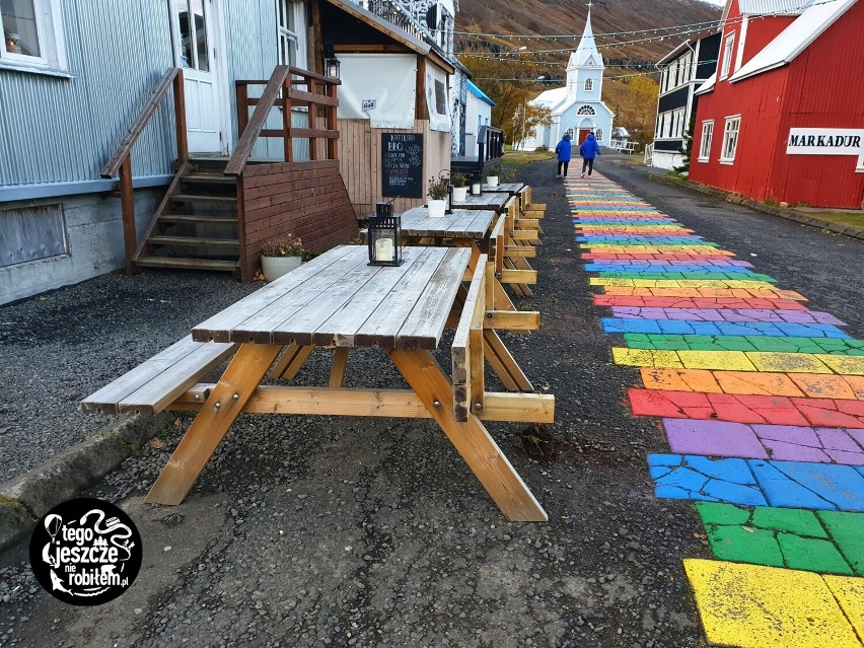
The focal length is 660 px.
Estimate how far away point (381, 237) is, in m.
3.828
